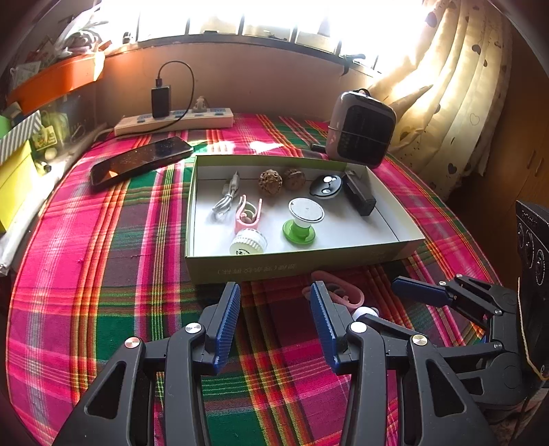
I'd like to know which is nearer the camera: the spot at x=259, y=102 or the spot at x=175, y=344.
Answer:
The spot at x=175, y=344
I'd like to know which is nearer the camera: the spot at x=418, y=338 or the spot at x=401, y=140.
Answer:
The spot at x=418, y=338
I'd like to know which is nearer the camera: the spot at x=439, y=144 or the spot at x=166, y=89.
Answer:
The spot at x=166, y=89
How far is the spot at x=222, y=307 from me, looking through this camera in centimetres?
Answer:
Around 9.3 cm
